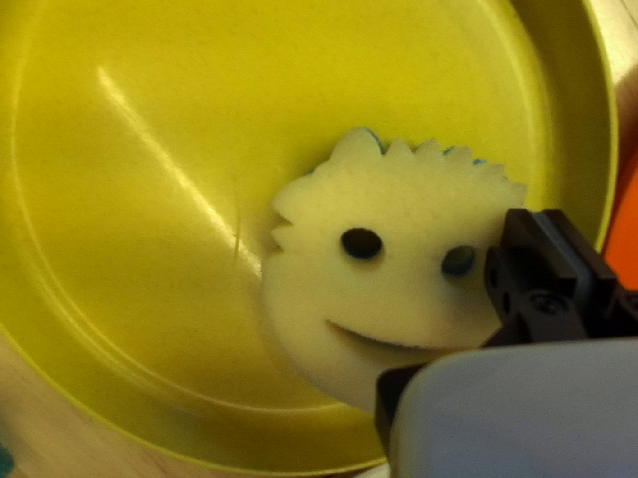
camera to point (x=390, y=193) distance pls 16.1 centimeters.
Checking: how far is point (x=474, y=125) from my camera right now? 19.4 centimeters.
Could you estimate how far point (x=566, y=266) is from the camera? 11.8 centimeters.
Relative to the camera, is point (x=472, y=311) nearer than point (x=190, y=298)? Yes.
Need to know the nearer one: point (x=528, y=346) or point (x=190, y=105). Point (x=528, y=346).
Could you work out the distance between point (x=566, y=266) and point (x=190, y=105)? 14.8 centimeters.
Please compute the straight-line distance between point (x=390, y=193) and point (x=190, y=298). 10.5 centimeters.
